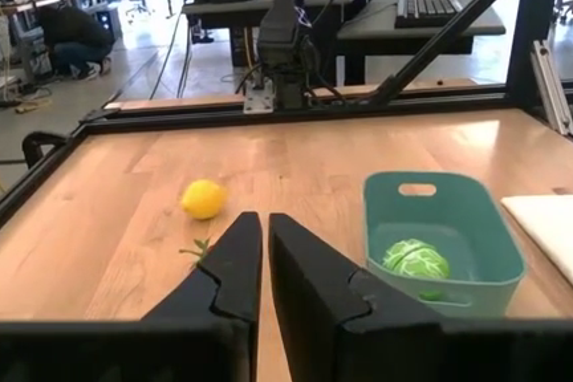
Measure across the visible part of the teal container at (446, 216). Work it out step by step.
True size ≈ 12.4 cm
Edge pixels: (366, 244), (515, 244)
Size in pixels = 515 − 366 = 149 px
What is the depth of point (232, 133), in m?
0.695
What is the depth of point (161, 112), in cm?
78.3
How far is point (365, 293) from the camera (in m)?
0.065
